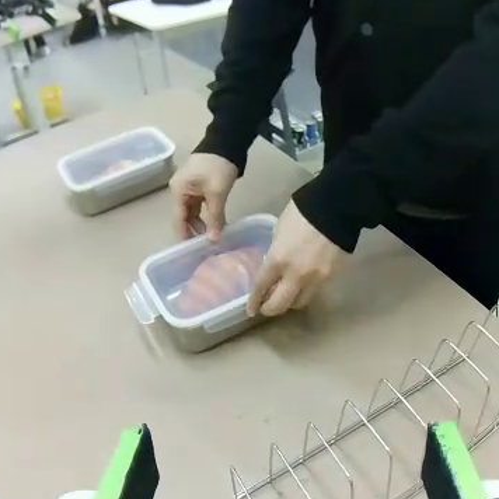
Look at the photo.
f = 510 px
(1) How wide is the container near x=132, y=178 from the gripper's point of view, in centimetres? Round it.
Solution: Roughly 19 cm.
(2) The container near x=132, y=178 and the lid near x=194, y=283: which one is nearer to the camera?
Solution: The lid, I think.
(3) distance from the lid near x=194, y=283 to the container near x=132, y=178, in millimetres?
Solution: It comes to 265 mm.
